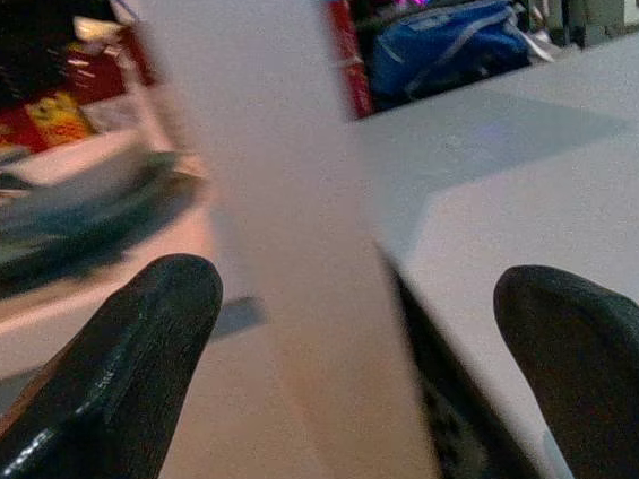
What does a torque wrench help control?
How tightly a fastener is turned.
Estimate, in the real 3D scene, the distance from the white pillar at column 261, row 188 to the surface at column 495, row 411. Roughly is fine.
19 centimetres.
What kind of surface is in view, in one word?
Table
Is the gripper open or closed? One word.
Open
camera to the surface at column 495, row 411 distance pls
Roughly is fine.
25 centimetres.
Looking at this photo, would you say the surface at column 242, row 320 is nearer to the camera than the surface at column 575, row 447? Reply YES or NO.
NO.
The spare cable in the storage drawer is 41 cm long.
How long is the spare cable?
The spare cable is 41 cm long.
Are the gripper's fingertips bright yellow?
No, they're black.
